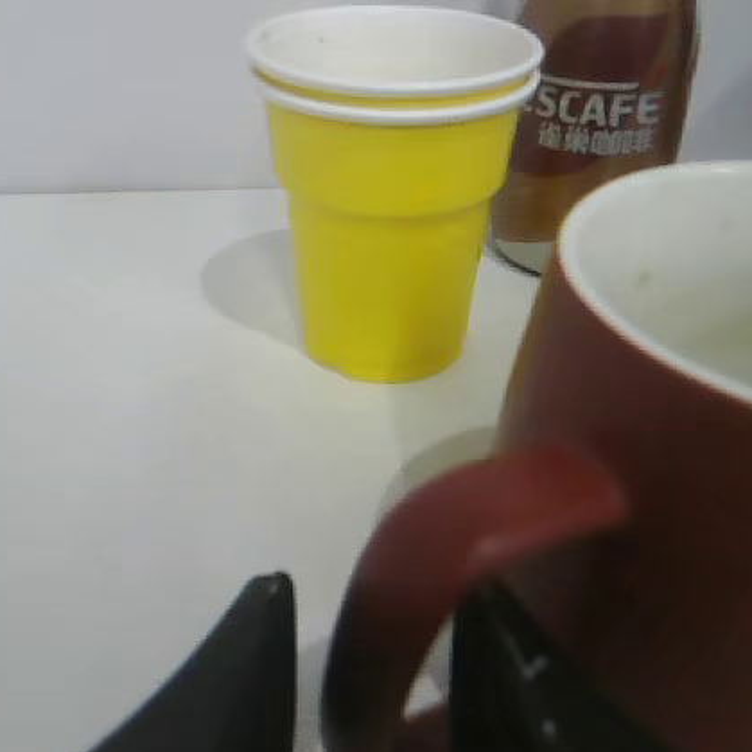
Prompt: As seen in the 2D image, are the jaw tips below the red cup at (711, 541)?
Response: yes

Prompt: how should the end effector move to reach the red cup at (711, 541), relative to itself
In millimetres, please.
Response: 39 right, then 24 up, then 9 back

